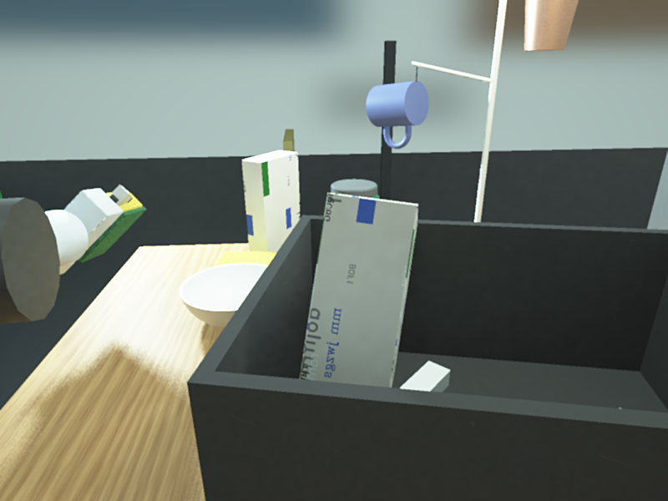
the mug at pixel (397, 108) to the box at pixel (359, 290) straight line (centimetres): 48
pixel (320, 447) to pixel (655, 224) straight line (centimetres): 98
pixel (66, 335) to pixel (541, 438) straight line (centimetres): 59
